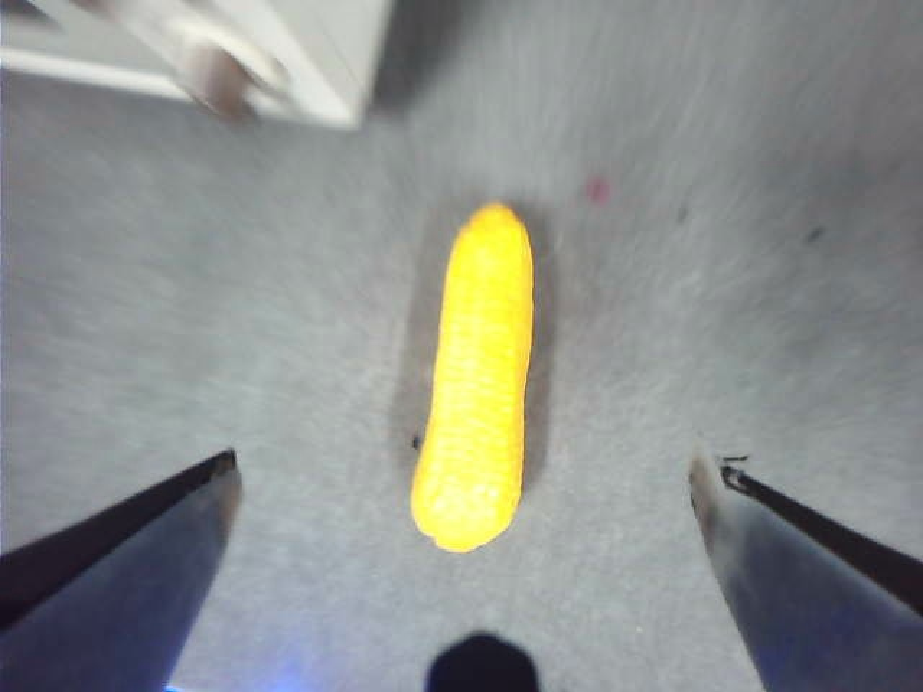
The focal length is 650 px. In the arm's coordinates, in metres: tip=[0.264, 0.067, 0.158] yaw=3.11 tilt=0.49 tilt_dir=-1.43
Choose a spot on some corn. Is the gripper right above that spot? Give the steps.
Corn: pixel (476, 378)
Going straight down, the gripper lands at: (496, 446)
Gap right in the picture ≈ -0.008 m
Gap up in the picture ≈ 0.026 m
Picture right, in the arm's axes = (cos(yaw), sin(yaw)) = (cos(3.11), sin(3.11)) = (-1.000, 0.032)
Picture up, in the arm's axes = (-sin(yaw), cos(yaw)) = (-0.032, -1.000)
Move = gap right × picture right + gap up × picture up = -0.008 × (-1.000, 0.032) + 0.026 × (-0.032, -1.000) = (0.007, -0.026) m
Target = tip + move = (0.264, 0.067) + (0.007, -0.026) = (0.271, 0.041) m
Distance to move = √(0.007² + (-0.026)²) = 0.027 m
Lined up (within 0.02 m)? 0.027 ≥ 0.02, so no
